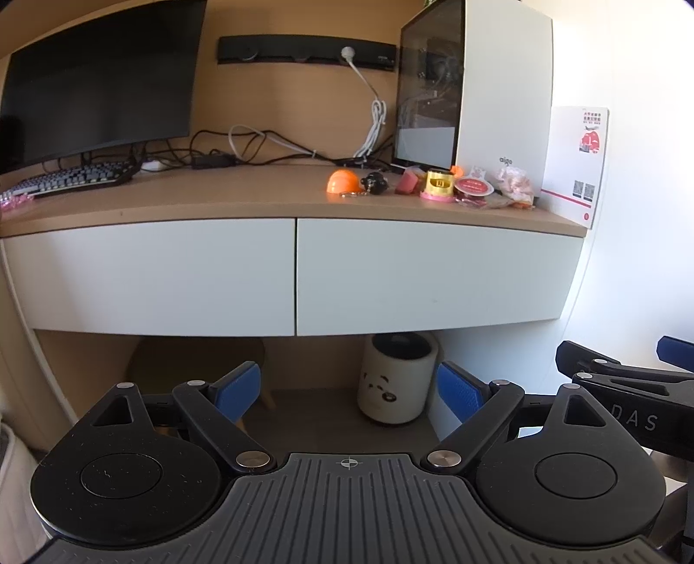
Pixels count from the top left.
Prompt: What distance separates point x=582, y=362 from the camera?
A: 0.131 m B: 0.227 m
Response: A

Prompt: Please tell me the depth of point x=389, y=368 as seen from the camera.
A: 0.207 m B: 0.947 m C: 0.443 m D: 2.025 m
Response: B

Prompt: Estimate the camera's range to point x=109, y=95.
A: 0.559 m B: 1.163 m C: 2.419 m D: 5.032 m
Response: A

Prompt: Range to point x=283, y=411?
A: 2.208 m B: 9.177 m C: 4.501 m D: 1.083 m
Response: D

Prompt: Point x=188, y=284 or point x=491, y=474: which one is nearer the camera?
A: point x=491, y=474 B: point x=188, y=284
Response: A

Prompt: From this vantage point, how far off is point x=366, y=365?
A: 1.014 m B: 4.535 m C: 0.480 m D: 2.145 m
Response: A

